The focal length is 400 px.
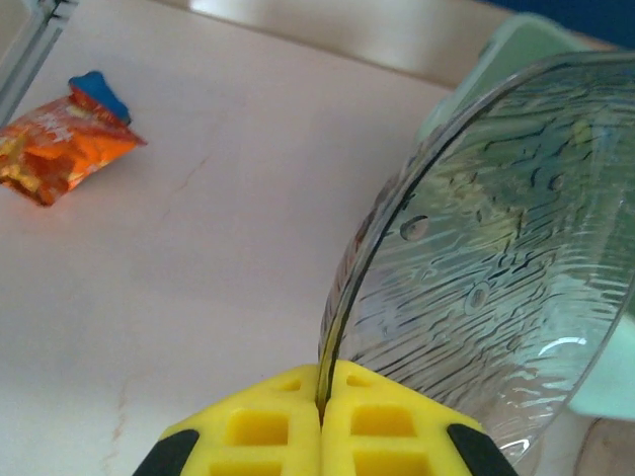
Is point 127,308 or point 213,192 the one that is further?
point 213,192

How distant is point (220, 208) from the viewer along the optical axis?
0.435 metres

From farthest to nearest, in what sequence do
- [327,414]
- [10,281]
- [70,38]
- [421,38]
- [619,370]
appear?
[421,38] → [70,38] → [10,281] → [619,370] → [327,414]

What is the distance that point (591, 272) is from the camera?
6.38 inches

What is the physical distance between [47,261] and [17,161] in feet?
0.311

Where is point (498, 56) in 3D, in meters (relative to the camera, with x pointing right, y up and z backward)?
(0.163, 0.164, -0.355)

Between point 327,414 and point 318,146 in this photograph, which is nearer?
point 327,414

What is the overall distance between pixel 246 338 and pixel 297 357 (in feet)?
0.173

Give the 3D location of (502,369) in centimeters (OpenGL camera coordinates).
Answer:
(7.4, -5.2, -15.8)

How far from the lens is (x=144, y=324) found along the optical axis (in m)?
0.371

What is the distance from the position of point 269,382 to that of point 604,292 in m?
0.158

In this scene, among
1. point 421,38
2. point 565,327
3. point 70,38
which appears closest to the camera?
point 565,327

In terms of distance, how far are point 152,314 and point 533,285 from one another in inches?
13.11

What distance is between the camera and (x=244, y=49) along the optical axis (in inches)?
20.91

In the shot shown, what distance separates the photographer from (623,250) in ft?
0.533

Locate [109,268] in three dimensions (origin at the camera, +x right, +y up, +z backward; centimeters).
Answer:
(-20.1, -3.0, -38.3)

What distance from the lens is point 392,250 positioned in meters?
0.109

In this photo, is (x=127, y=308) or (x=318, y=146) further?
(x=318, y=146)

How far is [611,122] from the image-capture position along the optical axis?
4.91 inches

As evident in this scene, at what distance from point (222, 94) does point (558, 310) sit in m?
0.448

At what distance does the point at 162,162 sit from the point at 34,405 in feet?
0.843

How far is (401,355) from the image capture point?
123 mm

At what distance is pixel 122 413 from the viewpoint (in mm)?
339
